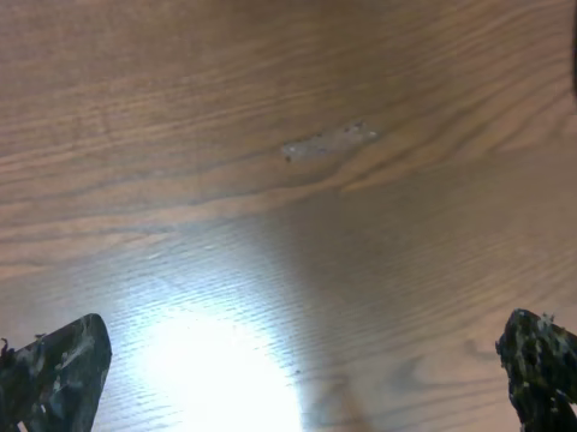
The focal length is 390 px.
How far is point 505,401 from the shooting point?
1.333 feet

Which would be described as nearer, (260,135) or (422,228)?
(260,135)

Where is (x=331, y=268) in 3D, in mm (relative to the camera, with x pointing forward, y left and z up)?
(348, -38, -46)

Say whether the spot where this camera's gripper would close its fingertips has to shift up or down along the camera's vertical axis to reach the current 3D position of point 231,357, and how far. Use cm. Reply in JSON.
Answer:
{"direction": "down", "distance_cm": 9.1}

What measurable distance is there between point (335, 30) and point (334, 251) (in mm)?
184

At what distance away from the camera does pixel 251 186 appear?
32.4 centimetres

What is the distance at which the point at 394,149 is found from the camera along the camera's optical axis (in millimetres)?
337

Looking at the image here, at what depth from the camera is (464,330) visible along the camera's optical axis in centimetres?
38.2

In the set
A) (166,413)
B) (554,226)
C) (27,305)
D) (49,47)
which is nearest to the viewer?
(49,47)

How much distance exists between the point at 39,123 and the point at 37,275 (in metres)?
0.118

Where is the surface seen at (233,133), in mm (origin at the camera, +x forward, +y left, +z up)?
(314, 43, 66)

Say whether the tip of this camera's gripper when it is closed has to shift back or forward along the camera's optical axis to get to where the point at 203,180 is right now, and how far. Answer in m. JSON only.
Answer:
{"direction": "forward", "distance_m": 0.222}

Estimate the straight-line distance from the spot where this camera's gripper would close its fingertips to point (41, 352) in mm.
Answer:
54

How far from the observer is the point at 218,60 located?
30.2cm

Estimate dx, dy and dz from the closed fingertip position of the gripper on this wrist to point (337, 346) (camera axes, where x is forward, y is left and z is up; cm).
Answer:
(26.8, -4.3, -8.7)

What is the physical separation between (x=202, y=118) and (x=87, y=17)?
0.347ft

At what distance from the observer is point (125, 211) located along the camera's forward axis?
312 millimetres

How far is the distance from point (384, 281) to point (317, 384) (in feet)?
0.381

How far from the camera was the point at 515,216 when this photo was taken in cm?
36.7

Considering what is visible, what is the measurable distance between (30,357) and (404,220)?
0.317 meters

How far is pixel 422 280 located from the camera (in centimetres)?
36.4

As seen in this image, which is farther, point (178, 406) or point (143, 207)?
point (178, 406)

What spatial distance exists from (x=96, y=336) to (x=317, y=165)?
0.259 m

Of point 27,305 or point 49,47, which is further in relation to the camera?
point 27,305

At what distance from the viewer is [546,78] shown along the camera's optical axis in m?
0.346

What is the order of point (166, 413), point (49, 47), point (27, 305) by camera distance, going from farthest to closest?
point (166, 413) → point (27, 305) → point (49, 47)

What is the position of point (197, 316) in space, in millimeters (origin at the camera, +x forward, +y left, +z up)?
(337, 77, -86)
